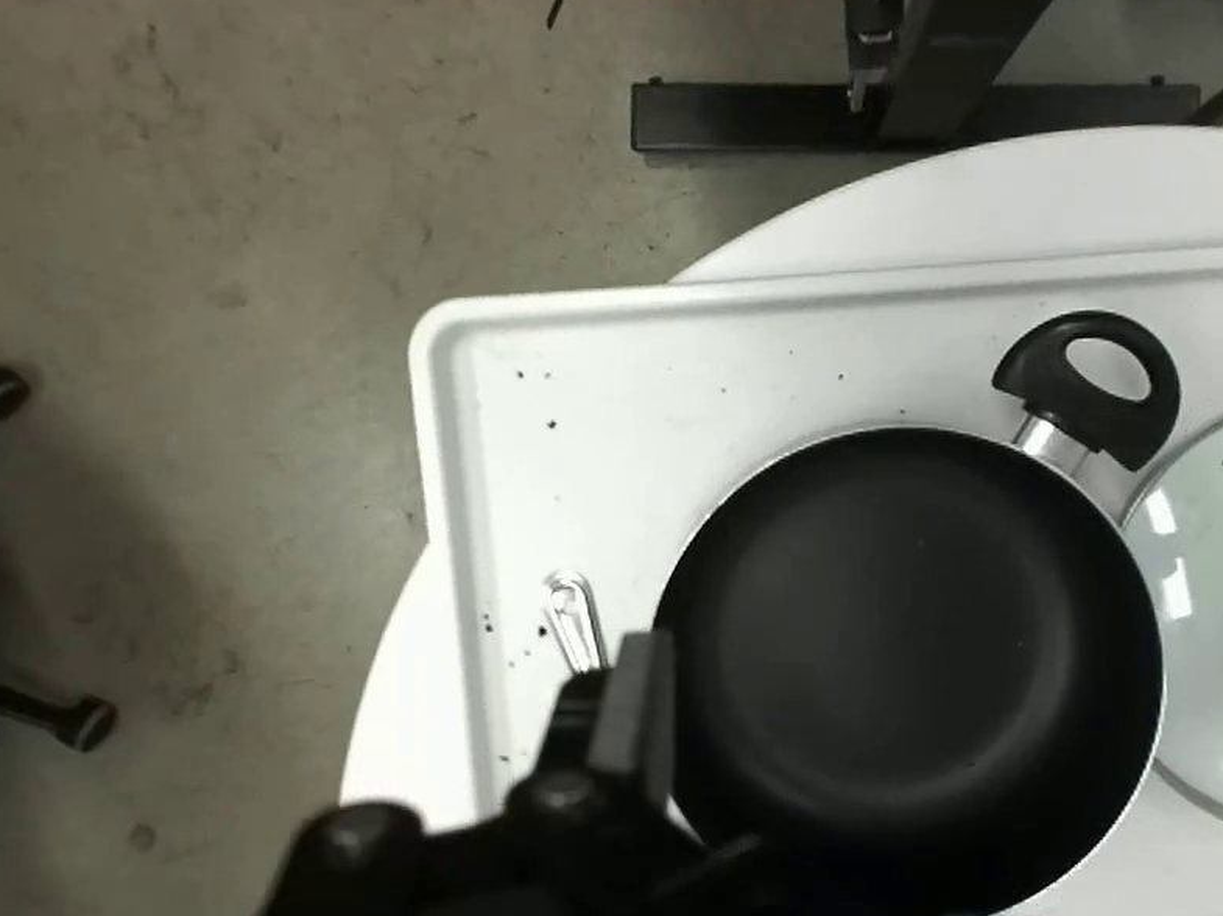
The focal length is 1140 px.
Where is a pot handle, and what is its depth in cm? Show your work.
Location: (1119, 424)
Edges: (1027, 335), (1176, 423)
Span in the image = sqrt((1176 - 1027)^2 + (423 - 335)^2) = 173 px
Physical span: about 8.1 cm
Distance = focal length * physical span / span in the image = 1140 * 8.1 / 173 = 53.4 cm
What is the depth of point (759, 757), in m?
0.66
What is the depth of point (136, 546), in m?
1.50
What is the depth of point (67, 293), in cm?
145.3
